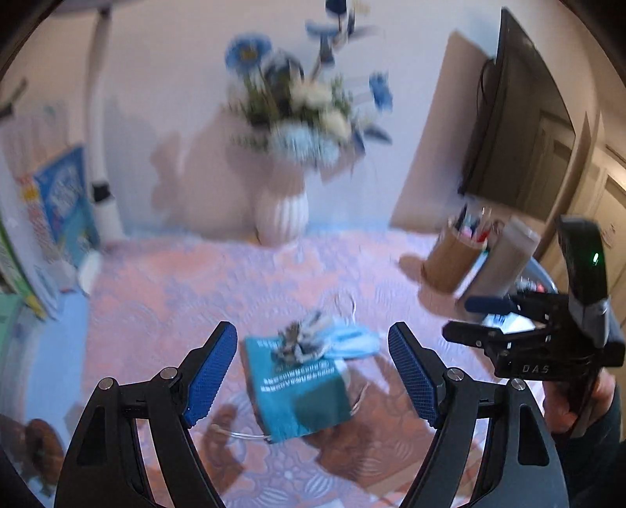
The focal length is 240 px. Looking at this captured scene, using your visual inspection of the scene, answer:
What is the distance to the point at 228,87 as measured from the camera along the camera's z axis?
285 millimetres

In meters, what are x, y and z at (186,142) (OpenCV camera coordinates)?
(-0.202, -0.192, 0.321)

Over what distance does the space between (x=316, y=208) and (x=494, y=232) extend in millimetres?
603

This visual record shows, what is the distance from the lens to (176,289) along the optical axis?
297 millimetres

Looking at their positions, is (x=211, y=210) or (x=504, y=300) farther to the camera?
(x=211, y=210)

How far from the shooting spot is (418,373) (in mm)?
77

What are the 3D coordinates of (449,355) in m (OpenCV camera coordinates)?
(0.207, 0.142, 0.294)

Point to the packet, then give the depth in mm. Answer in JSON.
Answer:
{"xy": [297, 387], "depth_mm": 217}

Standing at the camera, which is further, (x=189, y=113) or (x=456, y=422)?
(x=189, y=113)

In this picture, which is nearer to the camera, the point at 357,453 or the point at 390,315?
the point at 357,453

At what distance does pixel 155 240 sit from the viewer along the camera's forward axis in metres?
0.354

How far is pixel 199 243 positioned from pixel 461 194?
1.849ft

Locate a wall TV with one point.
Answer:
(513, 129)

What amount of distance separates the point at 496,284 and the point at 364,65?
1.421 feet

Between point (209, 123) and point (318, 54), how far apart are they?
20.0cm

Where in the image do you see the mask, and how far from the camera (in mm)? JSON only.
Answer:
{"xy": [352, 341], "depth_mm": 269}

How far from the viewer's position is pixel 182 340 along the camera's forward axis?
0.796ft

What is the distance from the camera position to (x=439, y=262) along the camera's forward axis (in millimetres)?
393

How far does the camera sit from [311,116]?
29.4 cm

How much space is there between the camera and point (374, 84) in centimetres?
27.3
